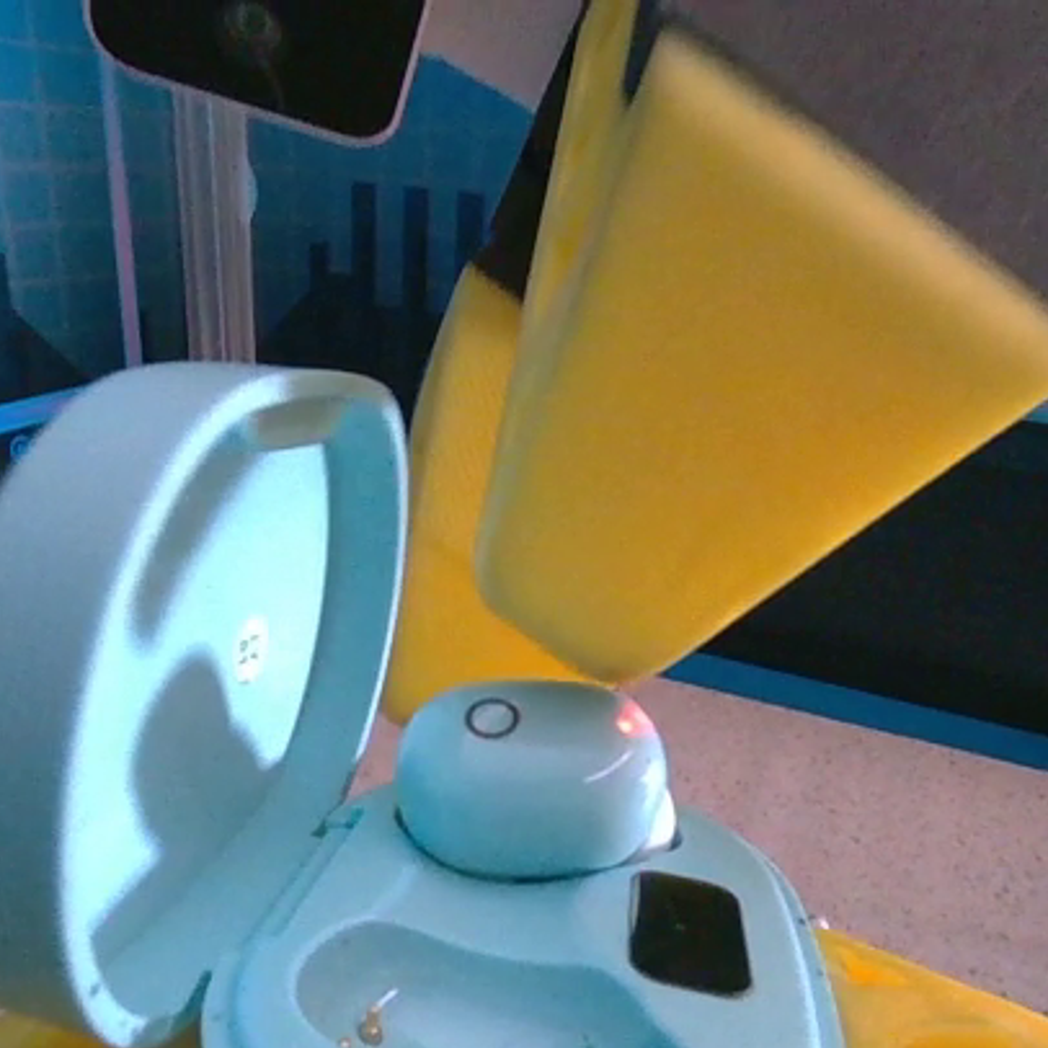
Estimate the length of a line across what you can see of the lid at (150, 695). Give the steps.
Real size ≈ 3.8 cm
Opposite edges: (50, 1018), (253, 367)
Size in the image = √((253 − 50)² + (1018 − 367)²) = 682 px
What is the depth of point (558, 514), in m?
0.07
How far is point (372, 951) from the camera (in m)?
0.07
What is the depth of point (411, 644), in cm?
10.9
